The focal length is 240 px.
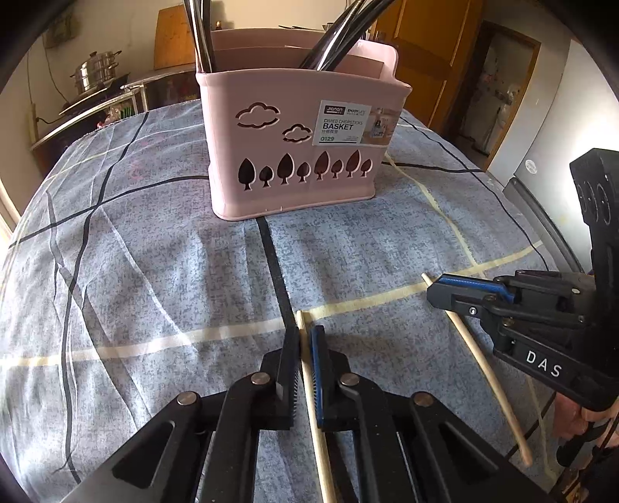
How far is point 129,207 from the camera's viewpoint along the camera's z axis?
16.4 centimetres

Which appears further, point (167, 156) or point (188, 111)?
point (188, 111)

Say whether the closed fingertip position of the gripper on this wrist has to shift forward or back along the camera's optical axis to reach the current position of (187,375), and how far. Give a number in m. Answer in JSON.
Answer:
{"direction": "back", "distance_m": 0.026}

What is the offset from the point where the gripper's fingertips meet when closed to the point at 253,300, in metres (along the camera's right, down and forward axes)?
(-0.031, -0.018, 0.005)

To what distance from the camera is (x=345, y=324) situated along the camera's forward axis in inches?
5.27

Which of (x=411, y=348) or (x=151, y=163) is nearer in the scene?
(x=411, y=348)

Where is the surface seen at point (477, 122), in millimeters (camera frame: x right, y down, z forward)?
(2461, -2132, 2250)

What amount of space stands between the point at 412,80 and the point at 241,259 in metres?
1.629

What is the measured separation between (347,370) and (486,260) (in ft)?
0.618

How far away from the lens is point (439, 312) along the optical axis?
0.146m

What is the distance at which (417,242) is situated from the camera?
0.179 m

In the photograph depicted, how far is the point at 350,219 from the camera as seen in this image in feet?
0.601

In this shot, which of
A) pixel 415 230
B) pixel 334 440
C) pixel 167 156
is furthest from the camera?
pixel 167 156

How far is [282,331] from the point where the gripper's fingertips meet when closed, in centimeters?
1.3

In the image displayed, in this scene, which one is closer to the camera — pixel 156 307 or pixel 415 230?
pixel 156 307

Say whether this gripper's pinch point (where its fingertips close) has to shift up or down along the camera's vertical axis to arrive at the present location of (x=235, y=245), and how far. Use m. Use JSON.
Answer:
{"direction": "up", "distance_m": 0.052}

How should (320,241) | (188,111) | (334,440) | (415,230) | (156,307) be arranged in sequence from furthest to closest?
(188,111) → (415,230) → (320,241) → (156,307) → (334,440)

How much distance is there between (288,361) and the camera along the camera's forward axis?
9.0 cm

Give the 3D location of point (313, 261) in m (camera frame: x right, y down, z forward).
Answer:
(0.005, -0.006, 0.155)

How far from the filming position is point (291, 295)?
0.140 metres

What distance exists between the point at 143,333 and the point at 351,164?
0.620 ft

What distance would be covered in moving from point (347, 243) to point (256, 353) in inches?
3.86

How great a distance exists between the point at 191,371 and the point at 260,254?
0.085m

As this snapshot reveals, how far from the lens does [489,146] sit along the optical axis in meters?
2.519

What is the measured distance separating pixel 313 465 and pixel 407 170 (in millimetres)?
289

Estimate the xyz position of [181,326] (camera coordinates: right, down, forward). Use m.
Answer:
(-0.070, 0.031, 0.118)

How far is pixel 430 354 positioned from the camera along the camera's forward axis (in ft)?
0.420
